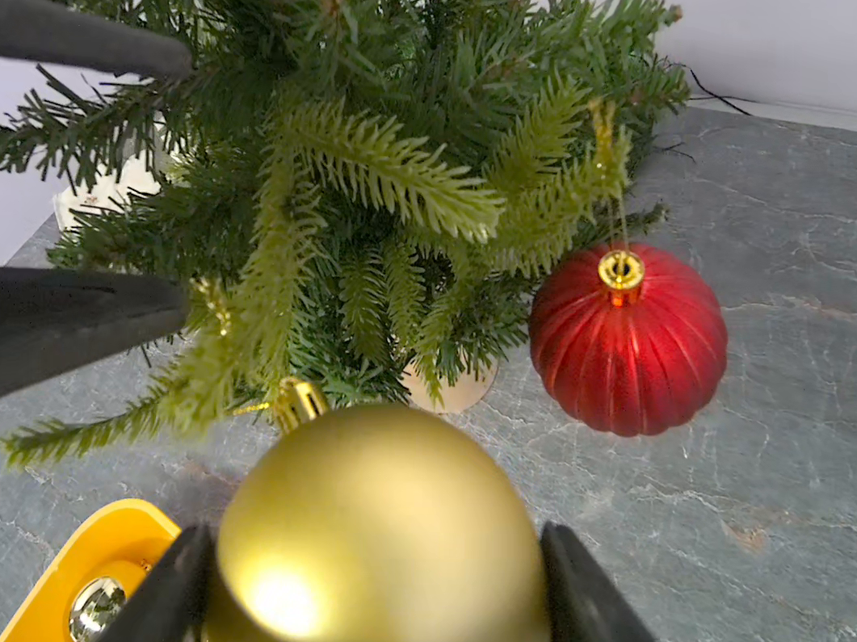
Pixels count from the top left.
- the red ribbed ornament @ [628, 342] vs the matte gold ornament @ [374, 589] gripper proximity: the matte gold ornament
